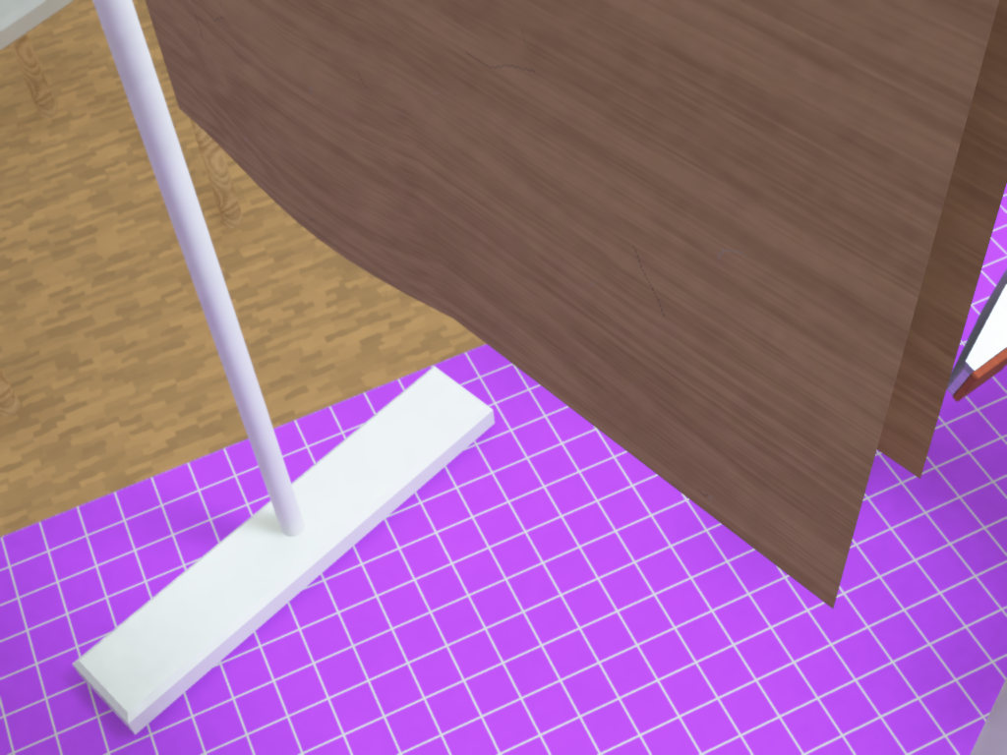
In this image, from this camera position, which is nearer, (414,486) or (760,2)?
(760,2)

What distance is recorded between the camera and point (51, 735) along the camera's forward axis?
1.451 feet

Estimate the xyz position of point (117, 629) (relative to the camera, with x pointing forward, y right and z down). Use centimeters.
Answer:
(45.1, -12.3, 8.1)

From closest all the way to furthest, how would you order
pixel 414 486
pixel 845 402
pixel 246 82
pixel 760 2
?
pixel 760 2 → pixel 845 402 → pixel 246 82 → pixel 414 486

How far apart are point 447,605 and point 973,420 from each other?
0.19 meters

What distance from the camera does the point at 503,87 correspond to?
7.71 inches

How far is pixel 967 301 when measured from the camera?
17.9 centimetres

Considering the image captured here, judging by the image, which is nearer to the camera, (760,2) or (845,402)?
(760,2)

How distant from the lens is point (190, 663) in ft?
1.45

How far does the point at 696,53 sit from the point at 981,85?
0.105ft

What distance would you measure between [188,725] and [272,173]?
0.766 ft

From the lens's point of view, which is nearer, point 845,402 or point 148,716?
point 845,402

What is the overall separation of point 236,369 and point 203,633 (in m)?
0.10

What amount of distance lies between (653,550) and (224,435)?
1237 millimetres

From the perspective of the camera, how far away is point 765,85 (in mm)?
158

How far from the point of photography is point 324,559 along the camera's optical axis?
466 mm

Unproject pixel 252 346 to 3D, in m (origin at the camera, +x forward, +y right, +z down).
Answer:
(1.730, -0.308, -0.038)

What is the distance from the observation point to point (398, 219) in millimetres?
244

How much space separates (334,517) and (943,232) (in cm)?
32.3

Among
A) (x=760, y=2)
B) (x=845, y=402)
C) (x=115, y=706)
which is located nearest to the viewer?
(x=760, y=2)

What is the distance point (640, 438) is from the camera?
228mm

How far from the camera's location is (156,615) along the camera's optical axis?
45.3 cm

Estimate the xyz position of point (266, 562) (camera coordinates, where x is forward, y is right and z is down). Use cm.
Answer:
(46.2, -7.7, 6.1)
